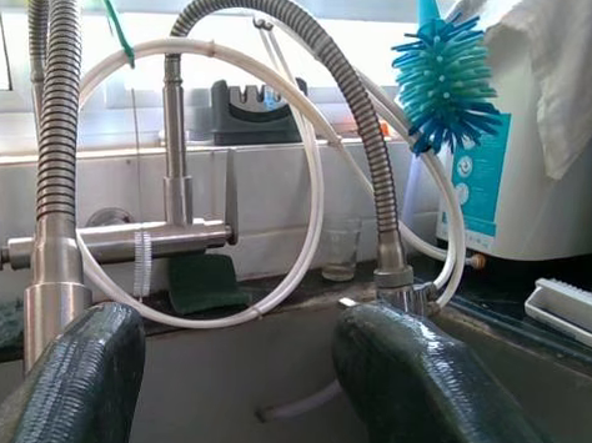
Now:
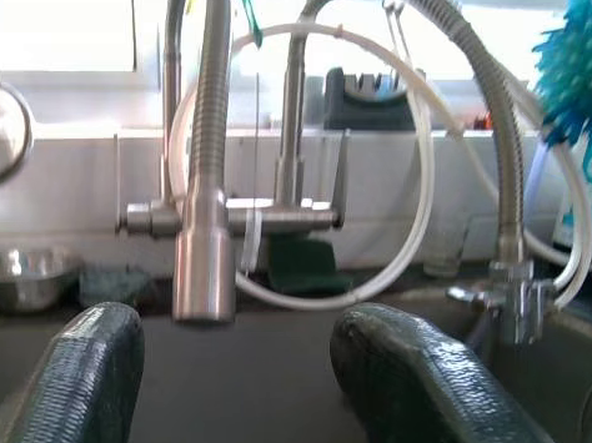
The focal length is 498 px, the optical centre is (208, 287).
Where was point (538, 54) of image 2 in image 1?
[397, 69]
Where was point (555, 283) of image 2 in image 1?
[435, 283]
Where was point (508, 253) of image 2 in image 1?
[389, 260]
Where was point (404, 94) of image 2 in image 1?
[287, 104]
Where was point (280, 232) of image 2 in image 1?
[175, 252]
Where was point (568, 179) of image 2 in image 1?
[438, 181]
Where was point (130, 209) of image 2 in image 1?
[11, 242]
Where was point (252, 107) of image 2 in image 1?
[136, 126]
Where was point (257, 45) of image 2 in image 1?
[131, 66]
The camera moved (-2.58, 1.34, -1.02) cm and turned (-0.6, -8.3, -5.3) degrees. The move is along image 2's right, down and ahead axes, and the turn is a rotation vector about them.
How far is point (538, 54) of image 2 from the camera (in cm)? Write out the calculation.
Same point in image 1: (397, 69)
Lens distortion: small
Corrected for the turn = (397, 69) rotated by (0.6, 8.3, 5.3) degrees = (508, 70)
Disparity in x = 508 − 538 = -30 px
Pixels from centre = 508 − 208 = 300 px
Depth = (focal length × move right − pixels from centre × move ahead) ÷ disparity = (498 × (-2.58) − 300 × (-1.02)) ÷ (-30) = (-1284.84 − (-306)) ÷ (-30) = -978.84 ÷ (-30) = 32.6 cm
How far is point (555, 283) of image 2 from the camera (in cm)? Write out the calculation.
Same point in image 1: (435, 283)
Lens distortion: small
Corrected for the turn = (435, 283) rotated by (0.6, 8.3, 5.3) degrees = (528, 303)
Disparity in x = 528 − 555 = -27 px
Pixels from centre = 528 − 208 = 320 px
Depth = (focal length × move right − pixels from centre × move ahead) ÷ disparity = (498 × (-2.58) − 320 × (-1.02)) ÷ (-27) = (-1284.84 − (-326.4)) ÷ (-27) = -958.44 ÷ (-27) = 35.5 cm
